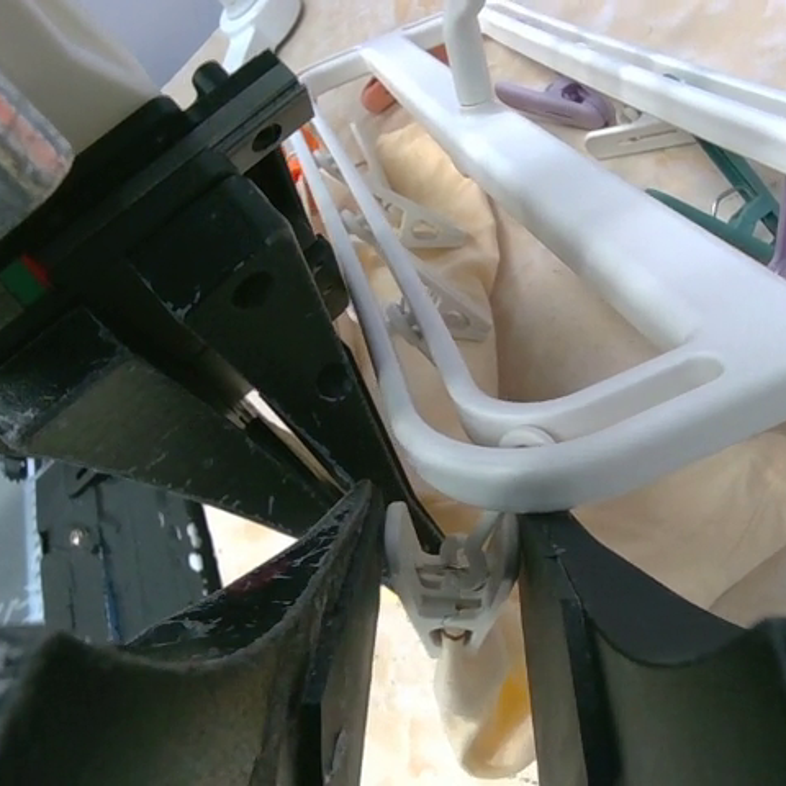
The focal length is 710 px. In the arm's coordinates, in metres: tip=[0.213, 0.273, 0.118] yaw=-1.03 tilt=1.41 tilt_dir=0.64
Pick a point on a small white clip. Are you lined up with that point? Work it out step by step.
Small white clip: pixel (451, 585)
Spot straight below the gripper: (454, 495)
Offset right in the picture: about 0.001 m
Offset up in the picture: about -0.019 m
Picture right, in the arm's axes = (cos(yaw), sin(yaw)) = (cos(-1.03), sin(-1.03)) = (0.515, -0.857)
Picture up, in the arm's axes = (-sin(yaw), cos(yaw)) = (0.857, 0.515)
Move = offset right * picture right + offset up * picture up = 0.001 * (0.515, -0.857) + (-0.019) * (0.857, 0.515) = (-0.016, -0.011) m
Goal = tip + move = (0.213, 0.273) + (-0.016, -0.011) = (0.197, 0.262) m
Length of the move = sqrt((-0.016)^2 + (-0.011)^2) = 0.019 m
Lined up (within 0.02 m)? 0.019 < 0.02, so yes
